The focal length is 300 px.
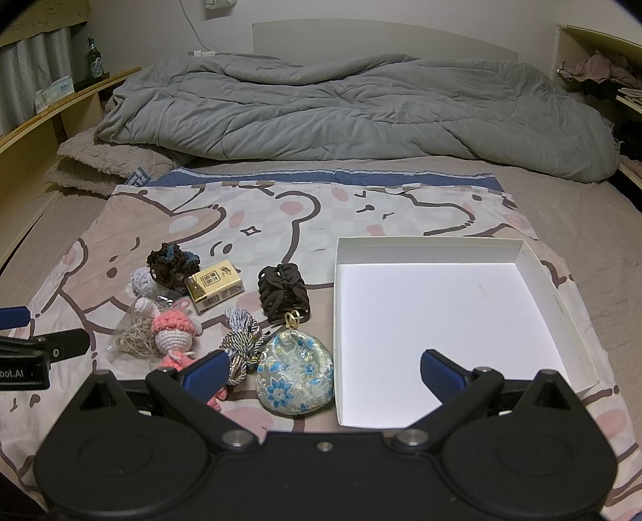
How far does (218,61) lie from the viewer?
30.82 inches

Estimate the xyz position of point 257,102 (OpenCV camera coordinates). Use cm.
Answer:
(-21.0, -52.3, 75.9)

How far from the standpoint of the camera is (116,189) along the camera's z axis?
585 millimetres

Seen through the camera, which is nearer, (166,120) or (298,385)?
(298,385)

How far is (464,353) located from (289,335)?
21.3 cm

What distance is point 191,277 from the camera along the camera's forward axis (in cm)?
39.8

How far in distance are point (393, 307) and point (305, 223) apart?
22.7 centimetres

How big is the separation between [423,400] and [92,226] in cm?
71.3

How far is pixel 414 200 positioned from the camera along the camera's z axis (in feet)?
1.84

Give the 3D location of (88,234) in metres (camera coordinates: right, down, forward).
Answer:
(-0.521, -0.095, 0.490)

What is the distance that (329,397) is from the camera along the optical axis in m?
0.29

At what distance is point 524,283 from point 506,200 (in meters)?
0.24

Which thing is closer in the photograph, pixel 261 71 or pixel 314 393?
pixel 314 393

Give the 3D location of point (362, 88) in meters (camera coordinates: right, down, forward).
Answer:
(0.112, -0.621, 0.832)

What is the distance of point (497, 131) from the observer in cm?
69.9

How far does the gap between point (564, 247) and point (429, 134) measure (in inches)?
18.07

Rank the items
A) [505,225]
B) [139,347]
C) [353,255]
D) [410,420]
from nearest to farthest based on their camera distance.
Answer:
[410,420] < [139,347] < [353,255] < [505,225]

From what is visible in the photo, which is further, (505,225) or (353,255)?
(505,225)

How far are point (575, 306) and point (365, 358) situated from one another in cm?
34.4

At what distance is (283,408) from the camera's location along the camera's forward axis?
28.1 cm

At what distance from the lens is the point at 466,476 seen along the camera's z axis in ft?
0.13

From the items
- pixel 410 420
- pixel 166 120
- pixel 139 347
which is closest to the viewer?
pixel 410 420

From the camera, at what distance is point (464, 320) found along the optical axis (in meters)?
0.37
